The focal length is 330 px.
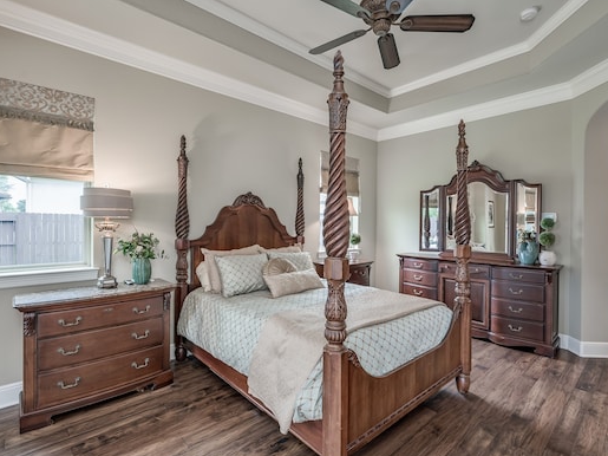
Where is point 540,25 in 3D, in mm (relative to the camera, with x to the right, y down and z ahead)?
(2216, -1903, 3207)

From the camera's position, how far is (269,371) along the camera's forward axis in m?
2.07

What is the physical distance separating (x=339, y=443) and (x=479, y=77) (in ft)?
13.3

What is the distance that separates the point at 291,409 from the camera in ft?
6.04

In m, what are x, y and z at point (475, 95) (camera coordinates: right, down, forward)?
(2.09, -1.63, 4.15)

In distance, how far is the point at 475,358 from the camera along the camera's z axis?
3.56 metres

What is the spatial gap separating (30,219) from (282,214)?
2.59 m

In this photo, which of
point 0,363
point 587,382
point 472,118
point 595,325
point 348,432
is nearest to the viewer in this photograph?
point 348,432

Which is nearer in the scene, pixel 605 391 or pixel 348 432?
pixel 348 432

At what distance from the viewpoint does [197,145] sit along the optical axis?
354cm

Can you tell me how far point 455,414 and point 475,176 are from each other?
10.2 feet

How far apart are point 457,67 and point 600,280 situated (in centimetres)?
286

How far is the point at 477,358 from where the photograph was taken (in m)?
3.55

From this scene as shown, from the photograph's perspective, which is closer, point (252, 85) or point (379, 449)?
point (379, 449)

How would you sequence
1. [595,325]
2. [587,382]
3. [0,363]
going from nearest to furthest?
[0,363] → [587,382] → [595,325]

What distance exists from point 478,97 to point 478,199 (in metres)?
1.28

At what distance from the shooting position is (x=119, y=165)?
3.03 metres

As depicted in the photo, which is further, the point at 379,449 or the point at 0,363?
the point at 0,363

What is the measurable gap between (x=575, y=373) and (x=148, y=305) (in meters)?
3.97

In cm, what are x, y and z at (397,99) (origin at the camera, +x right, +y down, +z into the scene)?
(130, -179, 472)

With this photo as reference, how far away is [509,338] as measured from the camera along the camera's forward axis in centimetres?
383

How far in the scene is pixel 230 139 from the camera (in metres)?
3.81

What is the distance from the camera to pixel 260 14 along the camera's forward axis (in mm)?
3048
